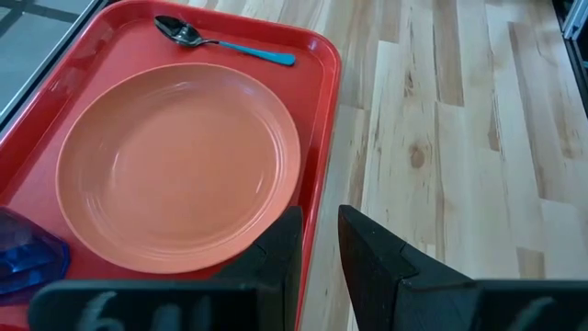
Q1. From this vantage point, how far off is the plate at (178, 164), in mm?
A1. Approximately 341 millimeters.

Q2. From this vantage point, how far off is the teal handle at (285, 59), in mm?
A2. Approximately 426 millimeters.

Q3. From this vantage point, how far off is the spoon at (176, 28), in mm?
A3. Approximately 413 millimeters.

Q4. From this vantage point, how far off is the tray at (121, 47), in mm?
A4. Approximately 418 millimeters.

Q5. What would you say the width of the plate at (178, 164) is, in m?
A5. Approximately 0.240 meters.

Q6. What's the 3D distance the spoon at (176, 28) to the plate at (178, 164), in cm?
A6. Approximately 20.5 centimeters.

